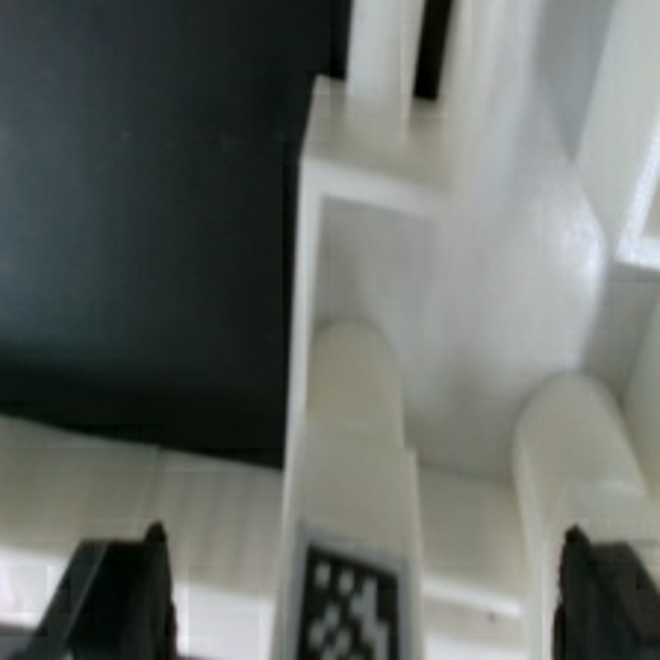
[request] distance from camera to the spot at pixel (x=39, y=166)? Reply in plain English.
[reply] Close to 133 mm.
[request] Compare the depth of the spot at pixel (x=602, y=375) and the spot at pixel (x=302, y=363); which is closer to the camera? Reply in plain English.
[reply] The spot at pixel (x=302, y=363) is nearer the lens.
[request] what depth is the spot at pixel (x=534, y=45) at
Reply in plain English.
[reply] Maybe 115 mm.
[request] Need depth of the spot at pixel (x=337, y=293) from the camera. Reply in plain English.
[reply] Estimated at 141 mm.
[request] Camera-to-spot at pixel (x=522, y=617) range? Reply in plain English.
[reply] Roughly 141 mm.
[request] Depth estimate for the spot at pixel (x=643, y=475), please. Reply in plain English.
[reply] The depth is 133 mm.
